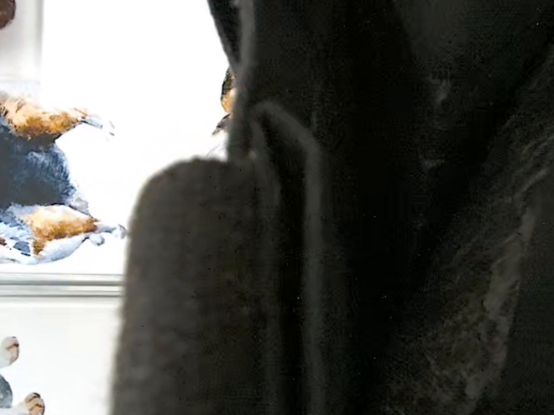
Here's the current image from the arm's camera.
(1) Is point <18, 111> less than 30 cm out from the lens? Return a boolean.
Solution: false
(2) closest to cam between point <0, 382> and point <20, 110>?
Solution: point <20, 110>
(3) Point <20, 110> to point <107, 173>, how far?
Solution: 13.1 cm
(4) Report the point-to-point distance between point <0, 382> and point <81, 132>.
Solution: 35.9 cm
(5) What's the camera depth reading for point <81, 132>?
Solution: 73.1 cm
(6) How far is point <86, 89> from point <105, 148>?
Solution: 8.5 cm
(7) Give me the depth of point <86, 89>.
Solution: 69.3 cm
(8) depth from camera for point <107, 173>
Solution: 78.4 cm
